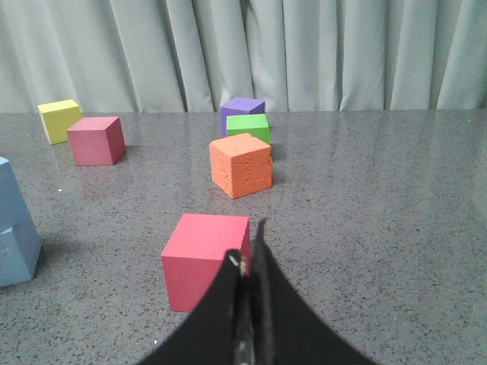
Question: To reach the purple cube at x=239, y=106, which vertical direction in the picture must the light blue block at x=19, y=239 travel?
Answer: Up.

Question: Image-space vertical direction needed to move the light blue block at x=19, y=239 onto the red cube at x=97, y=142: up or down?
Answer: Up.

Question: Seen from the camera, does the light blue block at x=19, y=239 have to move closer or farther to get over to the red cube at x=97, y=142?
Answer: Farther.

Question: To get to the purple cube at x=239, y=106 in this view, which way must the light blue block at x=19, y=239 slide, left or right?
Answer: Right.

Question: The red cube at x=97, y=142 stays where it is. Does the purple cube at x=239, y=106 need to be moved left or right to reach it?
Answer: Left.

